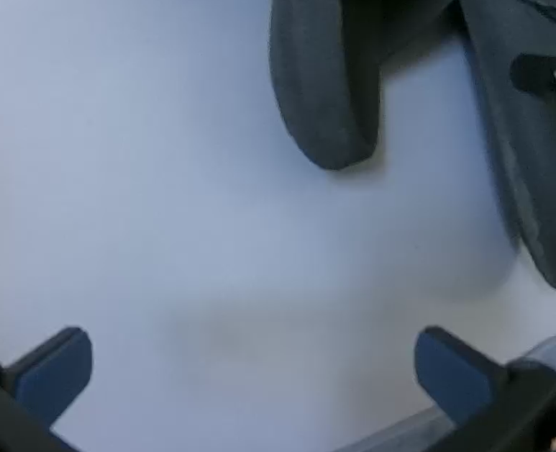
Q: For this image, determine the depth of the spot at pixel (363, 120). Roughly is fine.
A: 26 centimeters
Q: For this image, determine the depth of the spot at pixel (55, 315). Roughly is fine.
A: 22 centimeters
Q: For this image, determine the depth of the spot at pixel (193, 199). Roughly is fine.
A: 26 centimeters
Q: For this image, determine the depth of the spot at pixel (180, 373). Roughly is fine.
A: 24 centimeters
Q: For this image, determine the depth of the spot at pixel (339, 8). Roughly is fine.
A: 22 centimeters
